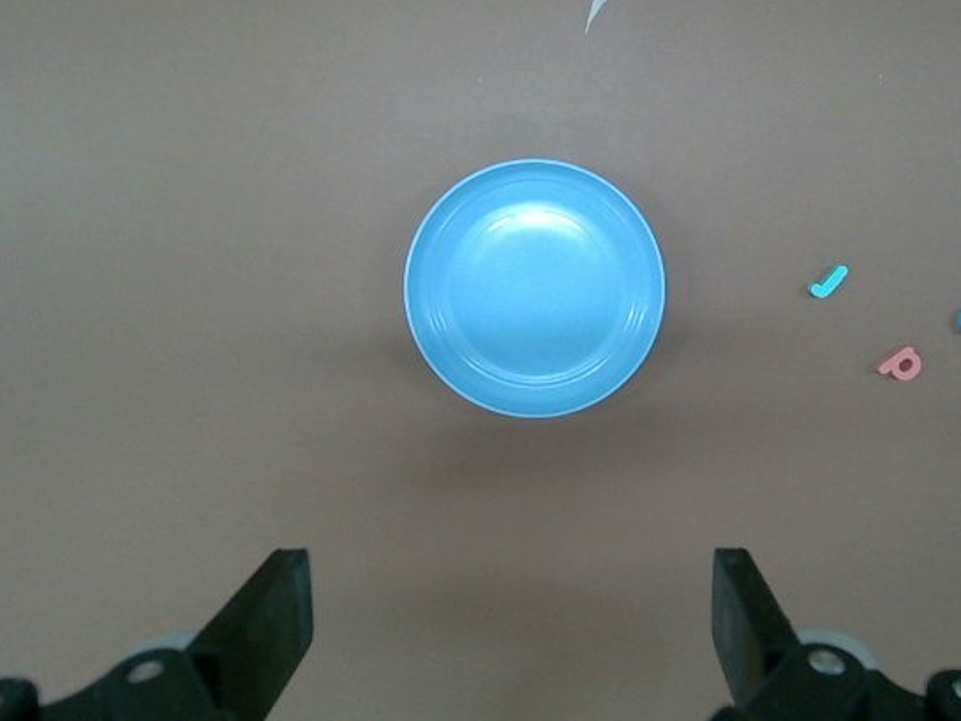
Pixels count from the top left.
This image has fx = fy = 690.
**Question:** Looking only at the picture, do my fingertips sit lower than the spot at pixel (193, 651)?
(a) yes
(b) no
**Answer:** b

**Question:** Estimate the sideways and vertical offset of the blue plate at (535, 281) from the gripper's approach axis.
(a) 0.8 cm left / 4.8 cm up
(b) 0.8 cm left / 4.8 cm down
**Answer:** a

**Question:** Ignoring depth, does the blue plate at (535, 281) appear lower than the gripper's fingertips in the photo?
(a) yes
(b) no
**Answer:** b

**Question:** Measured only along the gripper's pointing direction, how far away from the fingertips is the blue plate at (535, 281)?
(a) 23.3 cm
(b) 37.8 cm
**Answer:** b

